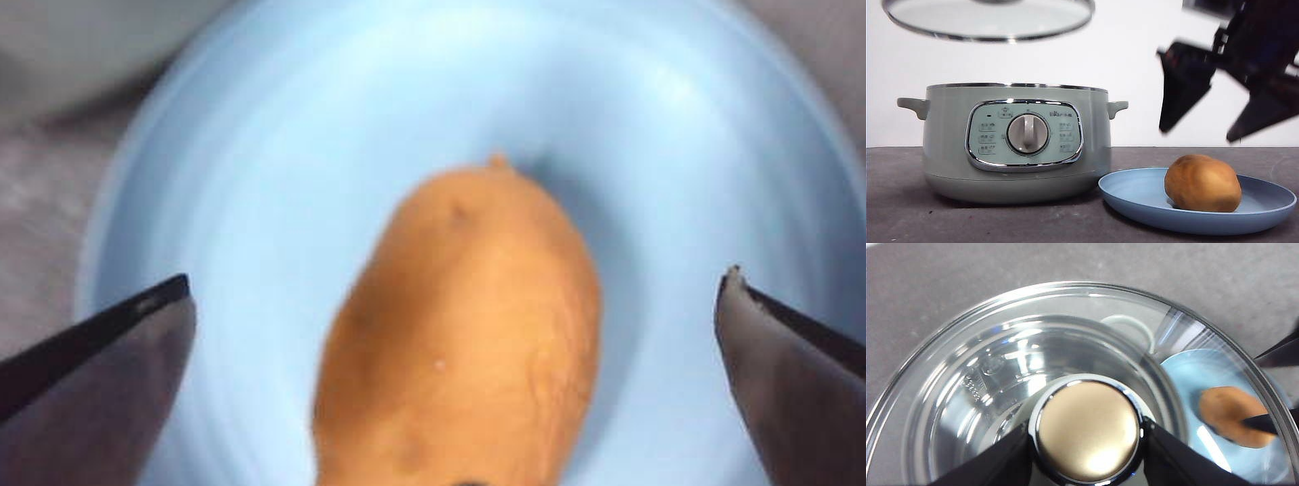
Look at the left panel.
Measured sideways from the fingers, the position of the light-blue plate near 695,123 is 0.066 m to the right.
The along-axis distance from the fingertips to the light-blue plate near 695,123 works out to 0.080 m.
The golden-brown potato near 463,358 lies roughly 0.020 m from the fingertips.
